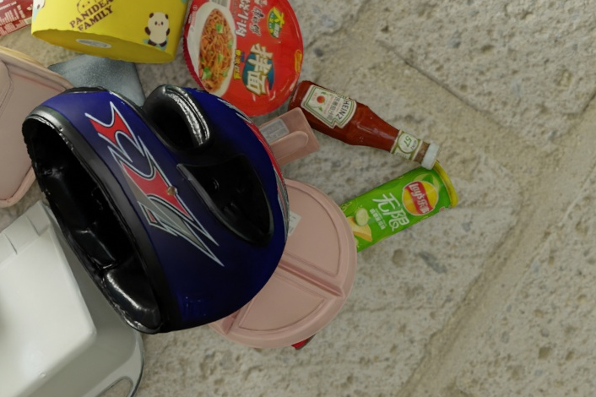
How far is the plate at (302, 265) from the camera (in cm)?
99.8
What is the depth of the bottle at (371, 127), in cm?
103.5
